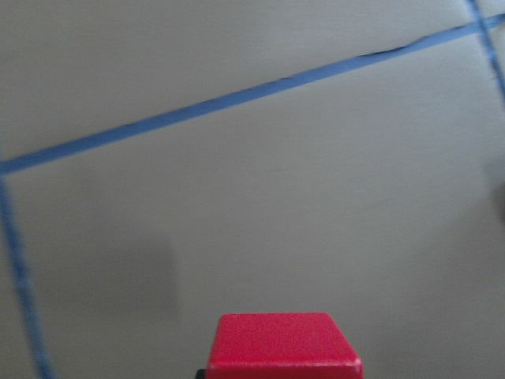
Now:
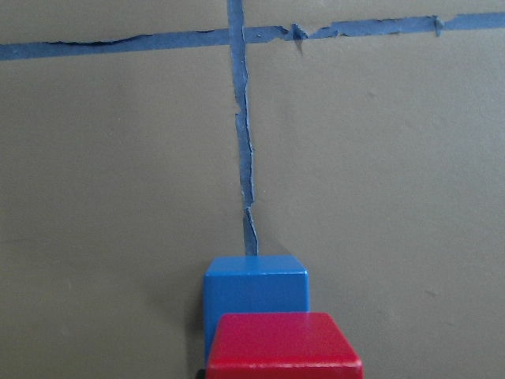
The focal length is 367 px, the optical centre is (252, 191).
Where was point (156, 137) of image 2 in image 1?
[446, 106]
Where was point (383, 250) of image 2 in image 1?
out of view
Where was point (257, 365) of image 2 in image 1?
moved
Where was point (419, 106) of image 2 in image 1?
out of view
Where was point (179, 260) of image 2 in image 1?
[487, 186]
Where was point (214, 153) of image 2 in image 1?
[484, 108]
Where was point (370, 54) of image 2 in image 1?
out of view
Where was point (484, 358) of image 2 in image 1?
out of view
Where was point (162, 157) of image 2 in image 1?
[454, 119]
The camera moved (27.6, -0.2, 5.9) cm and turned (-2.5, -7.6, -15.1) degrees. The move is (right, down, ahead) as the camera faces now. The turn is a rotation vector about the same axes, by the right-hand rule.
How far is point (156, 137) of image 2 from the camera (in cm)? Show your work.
Same point in image 1: (446, 106)
Lens distortion: small
With the camera's turn undone = (446, 106) rotated by (2.5, 7.6, 15.1) degrees = (535, 147)
Parallax in x = 535 − 156 = 379 px
Pixels from centre = 535 − 252 = 283 px
Depth = (focal length × move right − pixels from centre × move ahead) ÷ parallax = (367 × 27.6 − 283 × 5.9) ÷ 379 = (10129.2 − 1669.7) ÷ 379 = 8459.5 ÷ 379 = 22.3 cm
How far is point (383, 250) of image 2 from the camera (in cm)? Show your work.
Same point in image 1: out of view, so can't triangulate
Depth ≈ 22.4 cm
